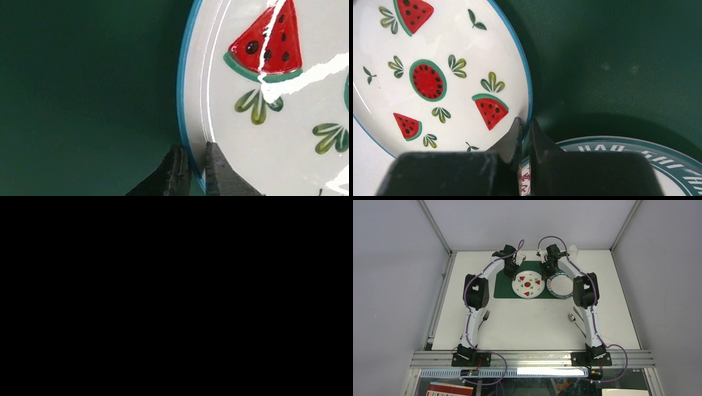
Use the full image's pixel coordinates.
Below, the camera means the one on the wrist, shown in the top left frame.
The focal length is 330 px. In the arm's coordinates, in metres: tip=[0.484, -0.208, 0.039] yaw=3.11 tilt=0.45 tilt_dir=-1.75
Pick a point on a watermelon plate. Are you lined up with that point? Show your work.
Watermelon plate: at (338, 13)
Spot straight below the gripper: (196, 135)
Gap right in the picture: about 0.058 m
Gap up in the picture: about 0.057 m
Picture right, in the arm's axes = (cos(yaw), sin(yaw)) = (cos(3.11), sin(3.11)) = (-1.000, 0.032)
Picture up, in the arm's axes = (-sin(yaw), cos(yaw)) = (-0.032, -1.000)
Move = gap right * picture right + gap up * picture up = 0.058 * (-1.000, 0.032) + 0.057 * (-0.032, -1.000) = (-0.060, -0.055) m
Target = tip + move = (0.484, -0.208) + (-0.060, -0.055) = (0.424, -0.263) m
Length of the move = sqrt((-0.060)^2 + (-0.055)^2) = 0.081 m
Lined up (within 0.02 m)? 0.081 >= 0.02, so no
